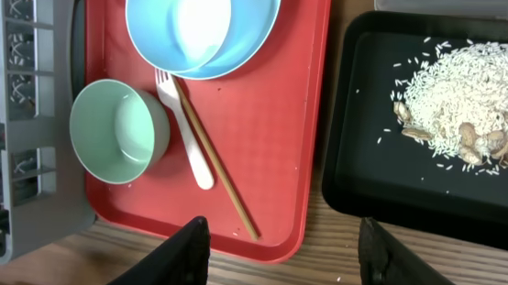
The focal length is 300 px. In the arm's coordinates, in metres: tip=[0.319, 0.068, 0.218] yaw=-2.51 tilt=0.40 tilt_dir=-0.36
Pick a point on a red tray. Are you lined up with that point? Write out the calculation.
Red tray: at (295, 95)
Spot straight below the gripper: (332, 137)
Offset right in the image ~ -0.041 m
Offset up in the image ~ 0.042 m
Image right, in the arm's axes = (cos(yaw), sin(yaw)) = (cos(-2.51), sin(-2.51)) = (-0.807, -0.590)
Image up, in the arm's axes = (-sin(yaw), cos(yaw)) = (0.590, -0.807)
Move = offset right * image right + offset up * image up = -0.041 * (-0.807, -0.590) + 0.042 * (0.590, -0.807) = (0.058, -0.010) m
Goal = tip + move = (0.319, 0.068) + (0.058, -0.010) = (0.377, 0.058) m
Distance to move = sqrt(0.058**2 + (-0.010)**2) = 0.059 m
Lined up (within 0.02 m)? 0.059 >= 0.02, so no
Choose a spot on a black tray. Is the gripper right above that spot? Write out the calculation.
Black tray: at (359, 141)
Spot straight below the gripper: (332, 137)
Offset right in the image ~ 0.028 m
Offset up in the image ~ -0.004 m
Image right, in the arm's axes = (cos(yaw), sin(yaw)) = (cos(-2.51), sin(-2.51)) = (-0.807, -0.590)
Image up, in the arm's axes = (-sin(yaw), cos(yaw)) = (0.590, -0.807)
Move = offset right * image right + offset up * image up = 0.028 * (-0.807, -0.590) + (-0.004) * (0.590, -0.807) = (-0.025, -0.013) m
Goal = tip + move = (0.319, 0.068) + (-0.025, -0.013) = (0.294, 0.055) m
Distance to move = sqrt((-0.025)**2 + (-0.013)**2) = 0.028 m
Lined up (within 0.02 m)? 0.028 >= 0.02, so no
